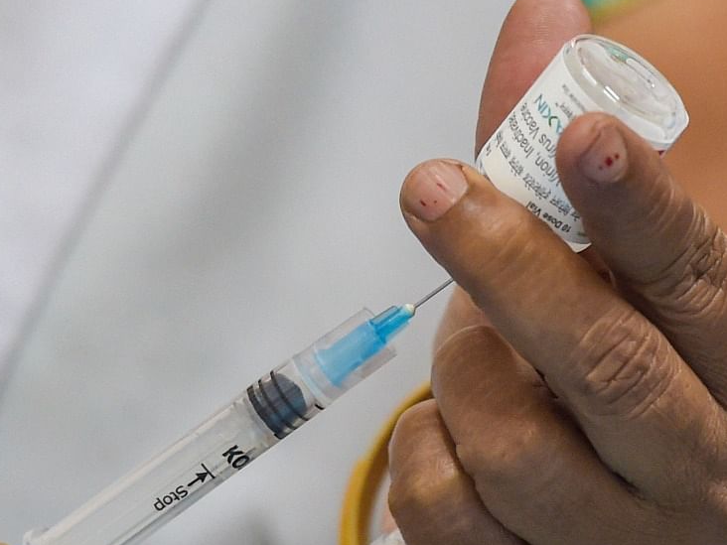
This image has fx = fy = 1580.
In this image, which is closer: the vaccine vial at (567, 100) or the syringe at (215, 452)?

The vaccine vial.

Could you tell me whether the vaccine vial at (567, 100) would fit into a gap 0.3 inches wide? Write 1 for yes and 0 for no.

0

